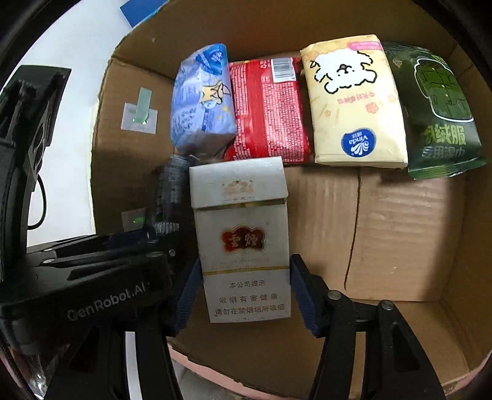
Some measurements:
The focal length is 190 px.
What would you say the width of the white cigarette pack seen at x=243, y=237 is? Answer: 0.056 m
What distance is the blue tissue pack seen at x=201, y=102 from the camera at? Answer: 0.121 m
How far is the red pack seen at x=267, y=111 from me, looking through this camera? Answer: 0.123 m
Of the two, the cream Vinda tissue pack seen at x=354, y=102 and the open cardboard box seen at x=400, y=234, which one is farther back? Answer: The open cardboard box
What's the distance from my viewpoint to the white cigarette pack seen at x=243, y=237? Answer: 0.112 m
